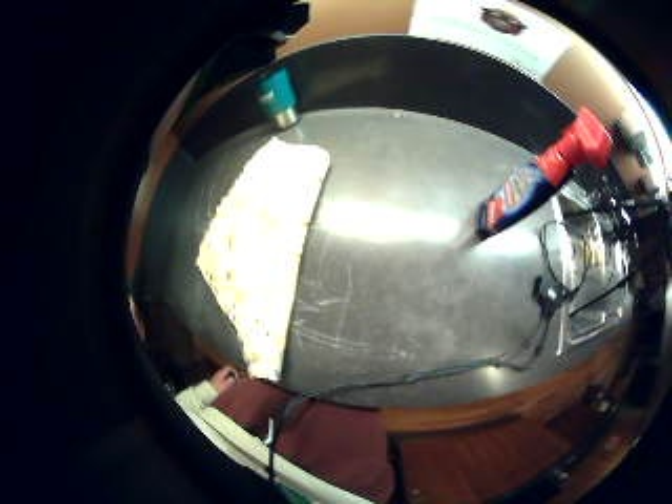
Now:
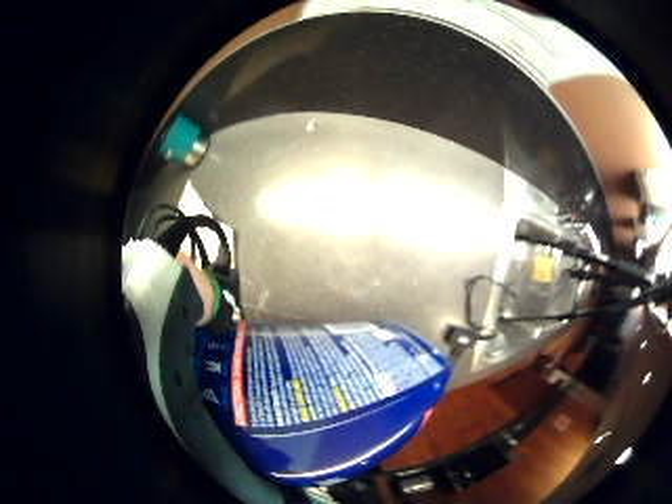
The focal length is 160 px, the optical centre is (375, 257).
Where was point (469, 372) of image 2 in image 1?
[555, 355]
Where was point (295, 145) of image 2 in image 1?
[380, 123]
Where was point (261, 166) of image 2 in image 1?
[351, 132]
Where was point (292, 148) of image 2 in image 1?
[378, 124]
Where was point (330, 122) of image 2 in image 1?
[405, 115]
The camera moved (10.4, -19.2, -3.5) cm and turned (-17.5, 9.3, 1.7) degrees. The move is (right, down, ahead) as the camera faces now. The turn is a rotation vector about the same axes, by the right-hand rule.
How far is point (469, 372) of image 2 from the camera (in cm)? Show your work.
Match in image 1: (555, 355)
Lens distortion: too large to triangulate
Depth ≈ 33.5 cm
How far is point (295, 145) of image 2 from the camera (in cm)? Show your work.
Match in image 1: (380, 123)
Lens distortion: too large to triangulate
Depth ≈ 22.5 cm
